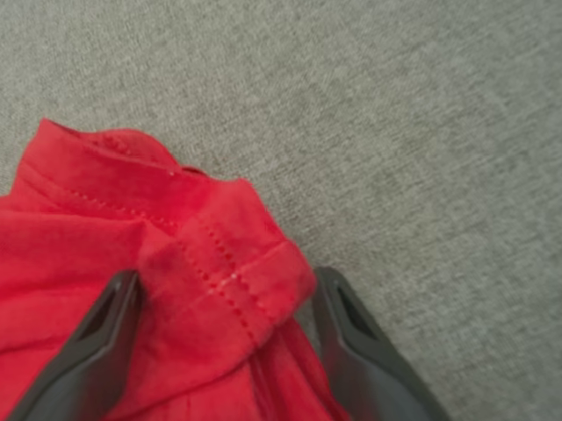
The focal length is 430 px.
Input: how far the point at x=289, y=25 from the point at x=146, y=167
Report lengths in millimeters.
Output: About 63 millimeters.
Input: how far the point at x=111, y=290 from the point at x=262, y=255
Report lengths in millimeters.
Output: About 35 millimeters.
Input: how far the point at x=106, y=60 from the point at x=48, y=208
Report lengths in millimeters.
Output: About 65 millimeters.
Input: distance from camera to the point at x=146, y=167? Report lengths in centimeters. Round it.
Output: About 11 centimeters.
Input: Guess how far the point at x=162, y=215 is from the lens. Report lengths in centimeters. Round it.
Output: About 11 centimeters.
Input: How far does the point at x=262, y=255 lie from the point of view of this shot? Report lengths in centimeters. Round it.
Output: About 10 centimeters.
